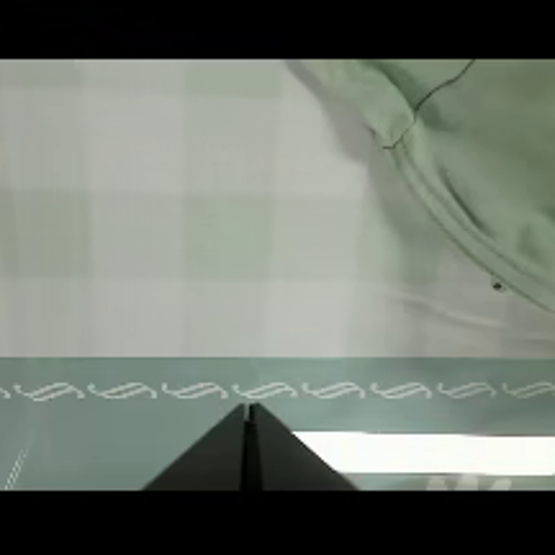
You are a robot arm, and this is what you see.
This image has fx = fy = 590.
> Estimate the distance from the camera to the spot at (86, 450).
A. 3.6in
B. 6.6in
C. 12.2in
D. 1.9in
C
> Which is farther out, the spot at (474, 371) or the spot at (19, 178)?
A. the spot at (474, 371)
B. the spot at (19, 178)
A
> please estimate depth for the spot at (263, 122)
A. 22.0in
B. 10.3in
C. 15.0in
B
> nearer the camera? the spot at (312, 114) or the spot at (281, 450)
A. the spot at (312, 114)
B. the spot at (281, 450)
B
> Looking at this photo, what's the depth of the spot at (57, 106)?
A. 9.7in
B. 15.2in
A
> Length of the straight line joining the spot at (474, 371) and the spot at (312, 114)?
A. 3.6in
B. 6.5in
B
